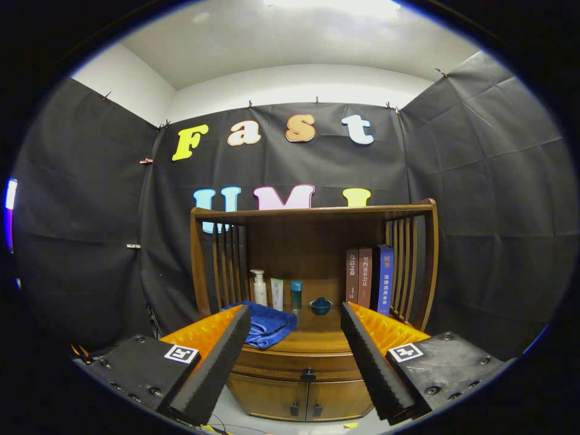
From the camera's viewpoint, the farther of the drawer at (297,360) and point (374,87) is point (374,87).
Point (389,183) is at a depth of 1.07 meters.
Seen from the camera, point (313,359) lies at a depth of 0.34 meters.
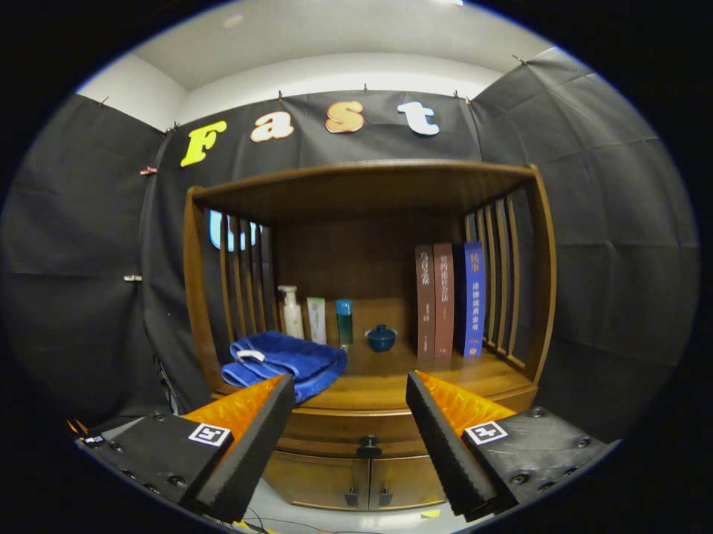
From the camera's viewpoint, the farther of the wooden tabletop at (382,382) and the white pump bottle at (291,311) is the white pump bottle.
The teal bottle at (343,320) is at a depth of 0.56 meters.
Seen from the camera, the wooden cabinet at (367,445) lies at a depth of 0.26 meters.
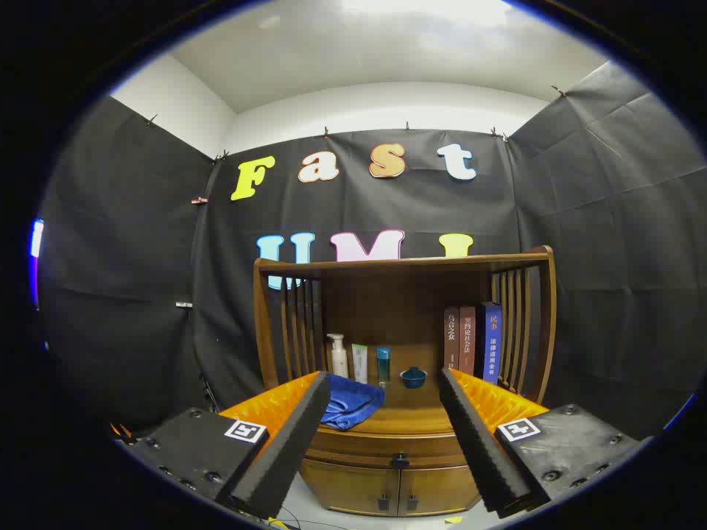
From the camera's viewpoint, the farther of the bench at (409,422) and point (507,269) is point (507,269).
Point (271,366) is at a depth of 0.43 meters.
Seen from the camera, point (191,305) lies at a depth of 1.09 meters.
